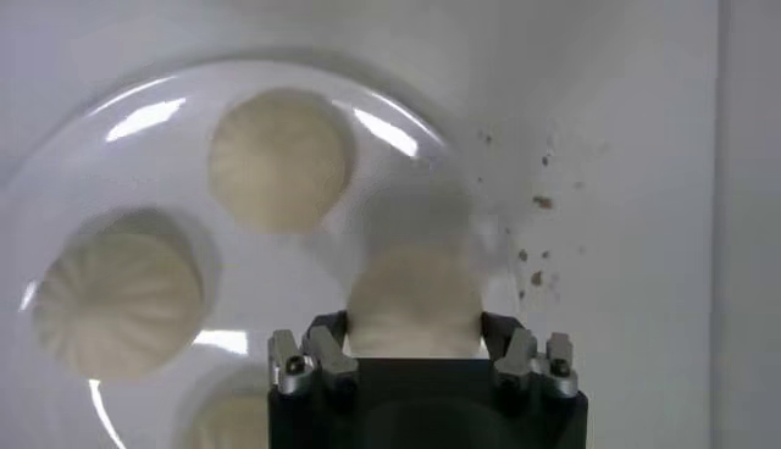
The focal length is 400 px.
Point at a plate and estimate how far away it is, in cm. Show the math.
Location: (159, 117)
Endpoints: (154, 80), (264, 363)
Apparent span = sqrt((264 - 154)^2 + (363 - 80)^2) = 304 px
True span: about 20.2 cm
Depth = focal length * true span / apparent span = 400 * 20.2 / 304 = 26.6 cm
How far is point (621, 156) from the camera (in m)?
0.329
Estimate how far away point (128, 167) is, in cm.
25.2
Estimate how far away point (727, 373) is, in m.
0.294
